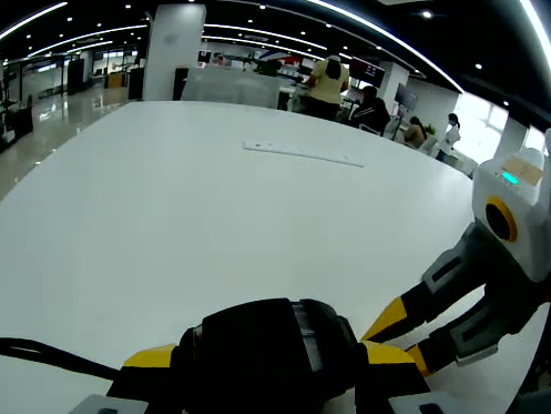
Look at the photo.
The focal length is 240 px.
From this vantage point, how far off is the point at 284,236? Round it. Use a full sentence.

The range from the camera to the point at 284,236 is 10 inches.

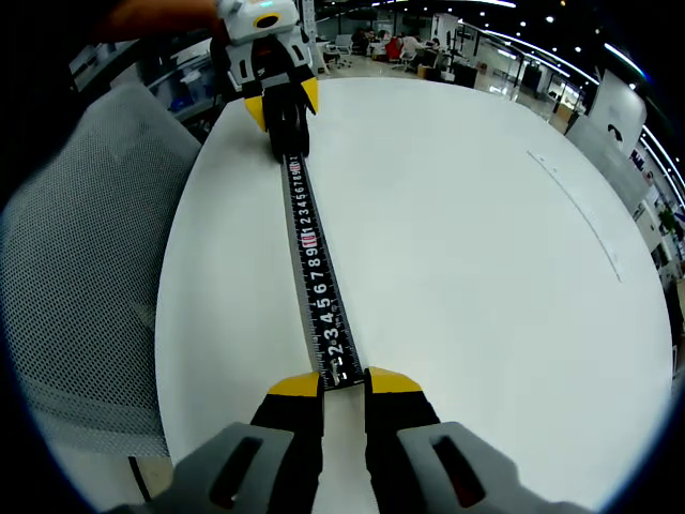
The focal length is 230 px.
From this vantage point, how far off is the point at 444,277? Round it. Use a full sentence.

The range from the camera to the point at 444,277 is 6 inches.

